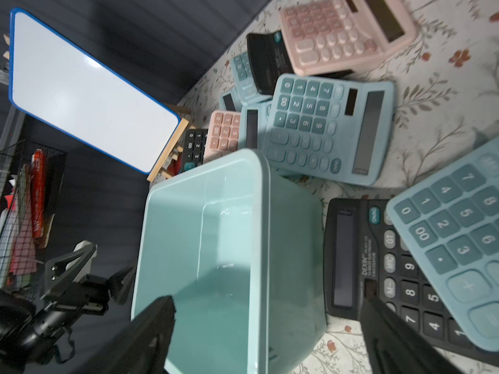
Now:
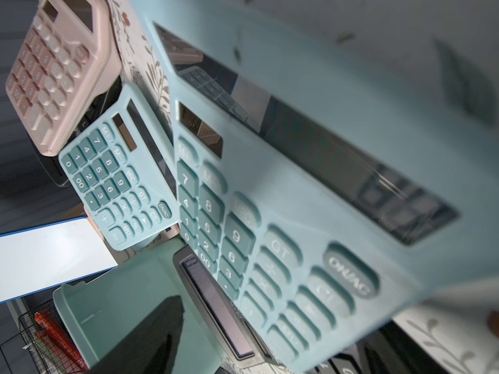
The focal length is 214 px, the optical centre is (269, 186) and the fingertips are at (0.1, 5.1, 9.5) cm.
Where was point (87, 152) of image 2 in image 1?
[311, 90]
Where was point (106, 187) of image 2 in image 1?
[301, 119]
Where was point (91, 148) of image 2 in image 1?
[315, 90]
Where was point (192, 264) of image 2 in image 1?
[344, 215]
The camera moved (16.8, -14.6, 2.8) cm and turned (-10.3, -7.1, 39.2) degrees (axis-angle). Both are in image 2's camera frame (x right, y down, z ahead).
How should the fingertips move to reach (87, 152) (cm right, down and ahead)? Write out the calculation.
Same point in image 1: (311, 90)
Lens distortion: small
Corrected for the turn = (311, 90) rotated by (10.3, 7.1, -39.2) degrees = (250, 25)
Disparity in x = 250 − 87 = 163 px
Pixels from centre = 250 − 269 = -19 px
Depth = (focal length × move right − pixels from centre × move ahead) / disparity = (214 × 16.8 − (-19) × 2.8) / 163 = (3595.2 − (-53.2)) / 163 = 3648.4 / 163 = 22.4 cm
Right of the camera ≈ -19.0 cm
Down from the camera ≈ -3.3 cm
Offset = (right, down, depth) − fingertips = (-19.0, -3.3, 22.4) − (0.1, 5.1, 9.5) = (-19.1, -8.4, 12.9) cm
Between the fingers? no
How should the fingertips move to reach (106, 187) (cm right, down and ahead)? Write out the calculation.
Same point in image 1: (301, 119)
Lens distortion: small
Corrected for the turn = (301, 119) rotated by (10.3, 7.1, -39.2) degrees = (262, 60)
Disparity in x = 262 − 106 = 156 px
Pixels from centre = 262 − 269 = -7 px
Depth = (focal length × move right − pixels from centre × move ahead) / disparity = (214 × 16.8 − (-7) × 2.8) / 156 = (3595.2 − (-19.6)) / 156 = 3614.8 / 156 = 23.2 cm
Right of the camera = (x − centre x) × depth / focal length = (106 − 269) × 23.2 / 214 = -17.7 cm
Down from the camera = (y − centre y) × depth / focal length = (187 − 186) × 23.2 / 214 = 0.1 cm
Offset = (right, down, depth) − fingertips = (-17.7, 0.1, 23.2) − (0.1, 5.1, 9.5) = (-17.8, -5.0, 13.7) cm
Between the fingers? no
